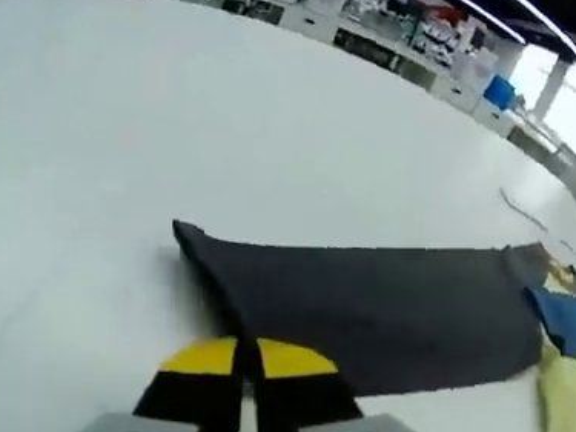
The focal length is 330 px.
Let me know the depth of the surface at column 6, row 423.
about 73 mm

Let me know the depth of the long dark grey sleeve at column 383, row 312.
about 185 mm

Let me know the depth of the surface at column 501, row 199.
about 451 mm

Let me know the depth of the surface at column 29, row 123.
about 207 mm

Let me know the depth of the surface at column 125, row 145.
about 229 mm

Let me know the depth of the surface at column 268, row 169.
about 269 mm

